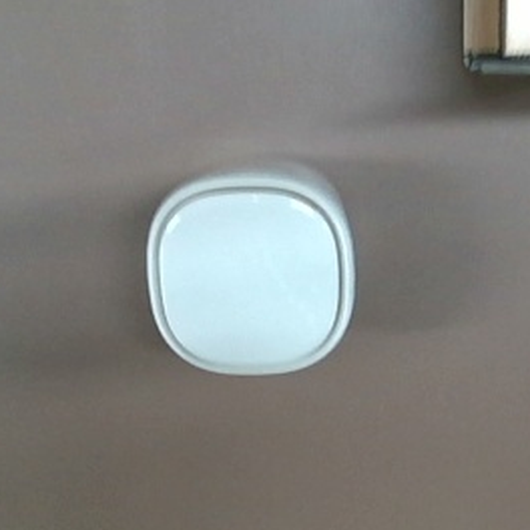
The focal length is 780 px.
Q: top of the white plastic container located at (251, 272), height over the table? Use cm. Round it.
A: About 15 cm.
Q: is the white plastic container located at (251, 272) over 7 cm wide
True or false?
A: True.
